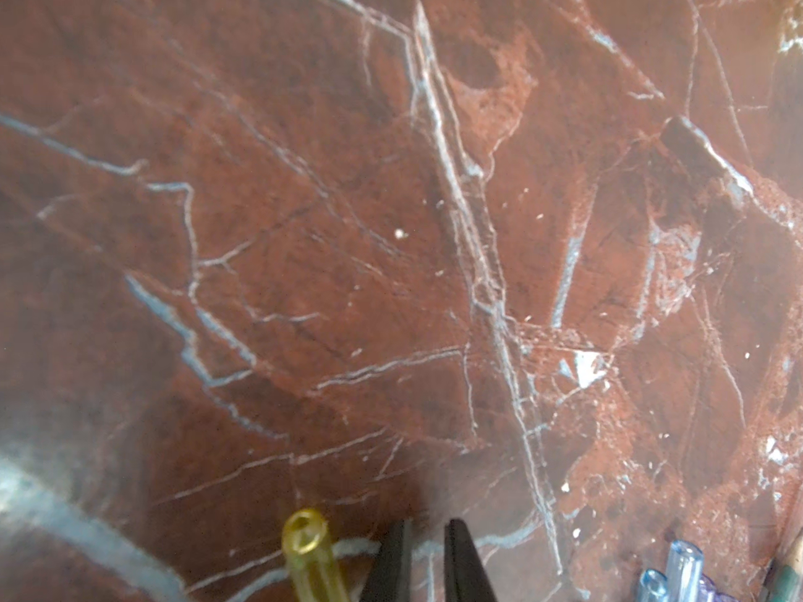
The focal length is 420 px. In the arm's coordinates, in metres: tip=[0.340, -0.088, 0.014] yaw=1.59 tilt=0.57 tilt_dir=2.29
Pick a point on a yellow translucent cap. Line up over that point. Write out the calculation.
Yellow translucent cap: pixel (314, 569)
Where the gripper would land: (418, 531)
Offset right in the picture ≈ -0.026 m
Offset up in the picture ≈ 0.002 m
Picture right, in the arm's axes = (cos(yaw), sin(yaw)) = (cos(1.59), sin(1.59)) = (-0.019, 1.000)
Picture up, in the arm's axes = (-sin(yaw), cos(yaw)) = (-1.000, -0.019)
Move = offset right * picture right + offset up * picture up = -0.026 * (-0.019, 1.000) + 0.002 * (-1.000, -0.019) = (-0.002, -0.026) m
New position = tip + move = (0.340, -0.088) + (-0.002, -0.026) = (0.338, -0.114) m
Distance to move = sqrt((-0.002)^2 + (-0.026)^2) = 0.026 m
Lined up already (within 0.02 m)? 0.026 >= 0.02, so no
